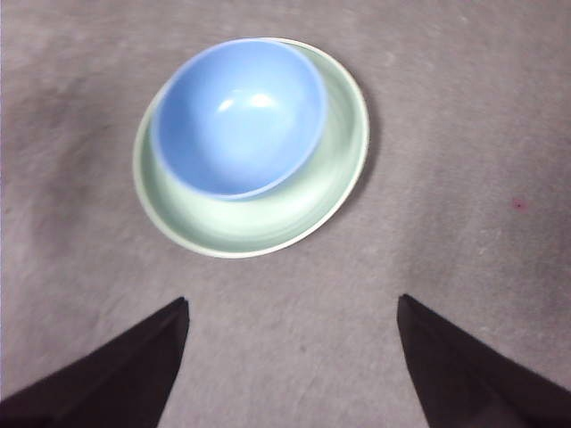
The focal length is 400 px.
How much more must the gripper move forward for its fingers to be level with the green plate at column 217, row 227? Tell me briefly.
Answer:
208 mm in the pointing direction.
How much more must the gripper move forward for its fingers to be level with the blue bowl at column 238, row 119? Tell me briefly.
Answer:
274 mm in the pointing direction.
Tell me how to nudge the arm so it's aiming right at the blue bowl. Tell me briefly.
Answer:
Move 50 mm to the left and 18 mm up.
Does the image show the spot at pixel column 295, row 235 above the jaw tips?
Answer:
Yes.
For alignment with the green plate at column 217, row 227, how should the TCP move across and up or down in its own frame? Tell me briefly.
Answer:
Move 64 mm to the left and 62 mm down.
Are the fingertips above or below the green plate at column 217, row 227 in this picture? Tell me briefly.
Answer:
In the picture, the fingertips are below the green plate at column 217, row 227.
